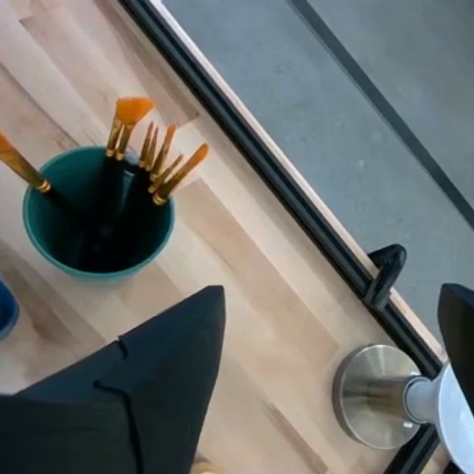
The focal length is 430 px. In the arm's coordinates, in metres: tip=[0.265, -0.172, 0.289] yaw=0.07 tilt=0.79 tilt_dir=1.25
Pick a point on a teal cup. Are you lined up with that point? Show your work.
Teal cup: at (57, 232)
Spot straight below the gripper: (190, 365)
Offset right in the picture ≈ -0.108 m
Offset up in the picture ≈ 0.081 m
Picture right, in the arm's axes = (cos(yaw), sin(yaw)) = (cos(0.07), sin(0.07)) = (0.998, 0.070)
Picture up, in the arm's axes = (-sin(yaw), cos(yaw)) = (-0.070, 0.998)
Move = offset right · picture right + offset up · picture up = -0.108 · (0.998, 0.070) + 0.081 · (-0.070, 0.998) = (-0.113, 0.073) m
New position = tip + move = (0.265, -0.172) + (-0.113, 0.073) = (0.152, -0.099) m
Distance to move = √((-0.113)² + 0.073²) = 0.135 m
Lined up (within 0.02 m)? 0.135 ≥ 0.02, so no
